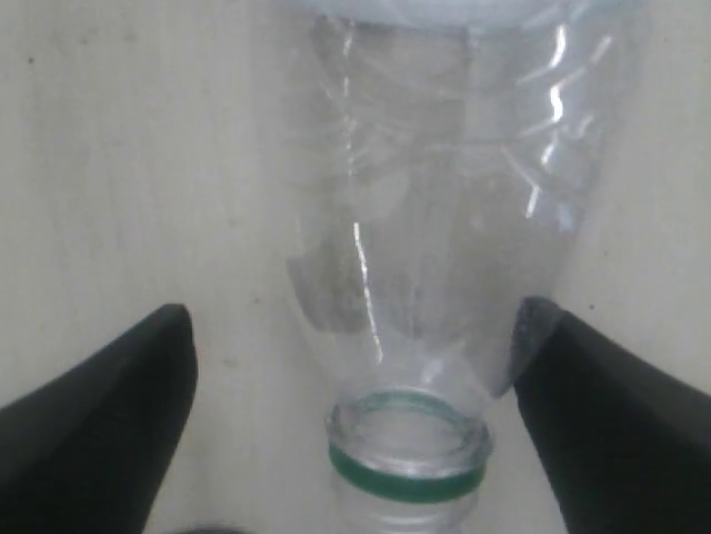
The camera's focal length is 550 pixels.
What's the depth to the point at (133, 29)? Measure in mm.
125 millimetres
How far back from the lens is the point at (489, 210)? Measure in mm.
131 millimetres
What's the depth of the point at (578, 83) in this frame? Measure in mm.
128 millimetres
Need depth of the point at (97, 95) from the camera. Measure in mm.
127 millimetres
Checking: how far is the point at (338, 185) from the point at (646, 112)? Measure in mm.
74 millimetres
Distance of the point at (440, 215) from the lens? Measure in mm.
131 millimetres
